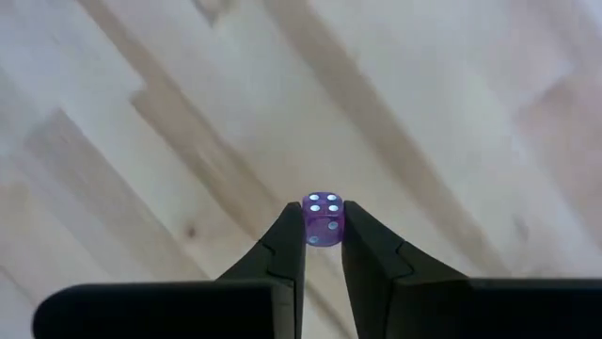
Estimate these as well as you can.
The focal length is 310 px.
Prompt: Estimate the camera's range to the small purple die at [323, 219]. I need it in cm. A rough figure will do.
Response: About 10 centimetres from the camera.

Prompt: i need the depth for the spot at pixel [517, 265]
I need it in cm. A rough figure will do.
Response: 16 centimetres.

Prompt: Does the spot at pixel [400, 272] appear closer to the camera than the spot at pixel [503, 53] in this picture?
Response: Yes

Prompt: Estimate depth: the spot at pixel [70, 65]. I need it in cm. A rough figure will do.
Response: I'd say 15 centimetres.

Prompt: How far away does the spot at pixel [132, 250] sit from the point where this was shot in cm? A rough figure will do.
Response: 17 centimetres or so.

